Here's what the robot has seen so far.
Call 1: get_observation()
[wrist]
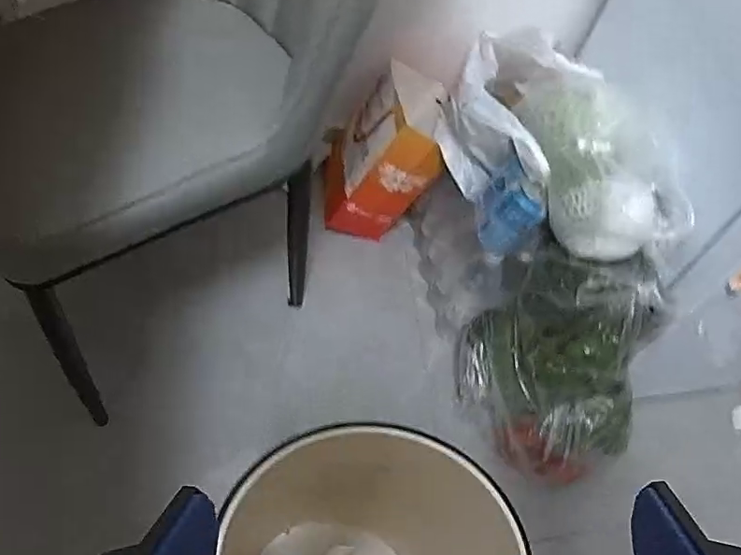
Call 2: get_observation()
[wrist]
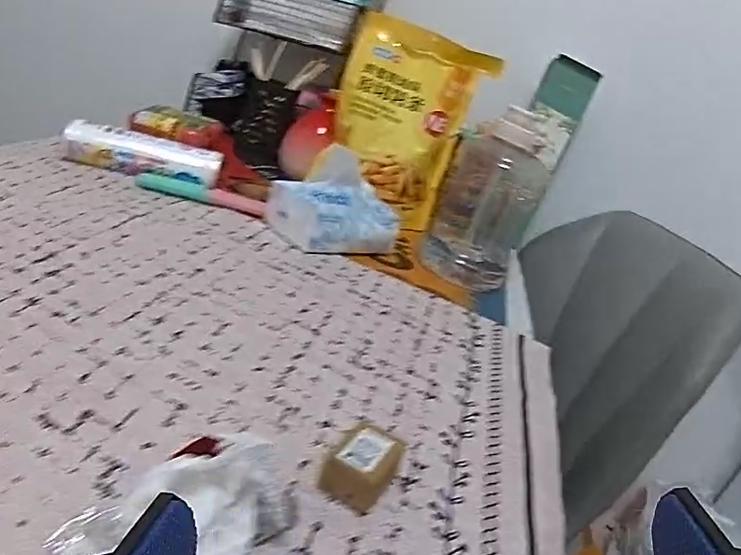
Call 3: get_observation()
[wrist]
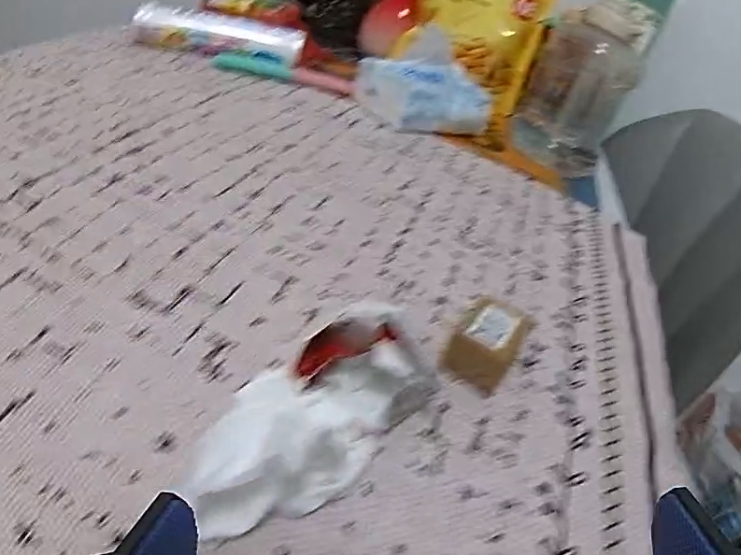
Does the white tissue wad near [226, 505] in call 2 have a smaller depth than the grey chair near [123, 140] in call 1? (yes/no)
yes
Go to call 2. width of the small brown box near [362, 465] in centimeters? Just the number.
3.8
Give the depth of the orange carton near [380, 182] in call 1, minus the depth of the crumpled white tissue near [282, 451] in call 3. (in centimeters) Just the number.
75.2
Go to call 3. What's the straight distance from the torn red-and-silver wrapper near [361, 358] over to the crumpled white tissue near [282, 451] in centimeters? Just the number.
6.5
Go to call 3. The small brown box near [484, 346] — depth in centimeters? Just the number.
28.4
